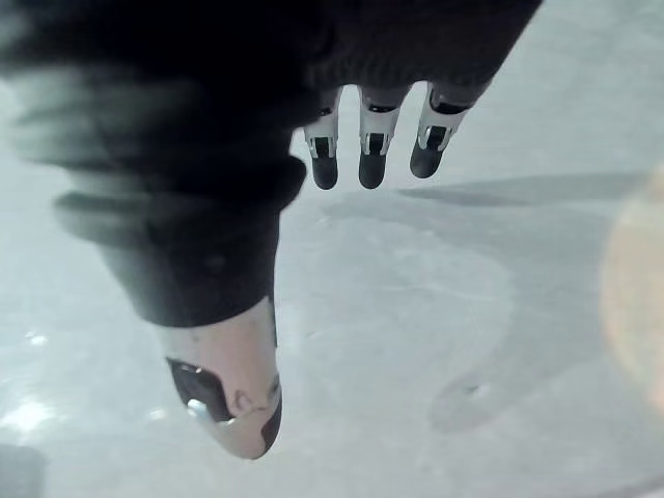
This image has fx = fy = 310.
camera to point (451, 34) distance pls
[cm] 5.7 centimetres.
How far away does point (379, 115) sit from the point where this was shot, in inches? 5.8 inches.
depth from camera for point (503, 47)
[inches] 2.6 inches.
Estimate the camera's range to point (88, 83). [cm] 3.9 centimetres.
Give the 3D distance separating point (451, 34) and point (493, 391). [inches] 7.6 inches.
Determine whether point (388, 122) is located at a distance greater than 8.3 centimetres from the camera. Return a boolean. True
